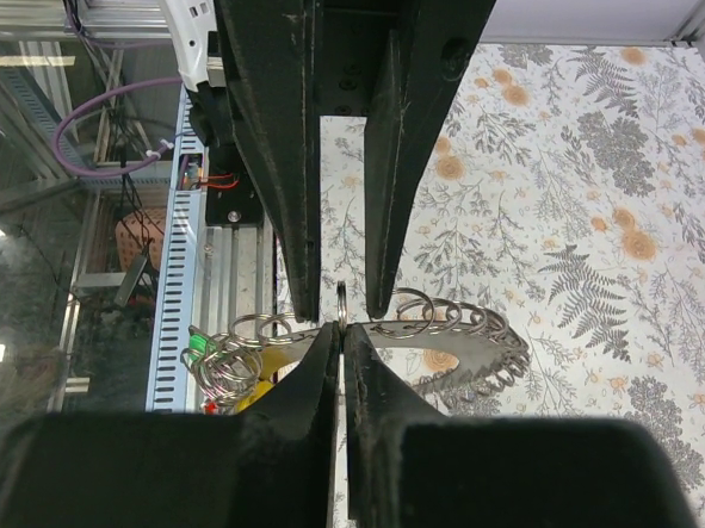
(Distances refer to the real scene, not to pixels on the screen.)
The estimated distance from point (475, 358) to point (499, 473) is 15.8 cm.
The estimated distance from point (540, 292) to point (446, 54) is 49.8 cm.
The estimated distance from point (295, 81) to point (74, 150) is 60.6 cm.
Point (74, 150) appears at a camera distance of 59.9 cm.
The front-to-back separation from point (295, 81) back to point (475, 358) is 7.0 cm.
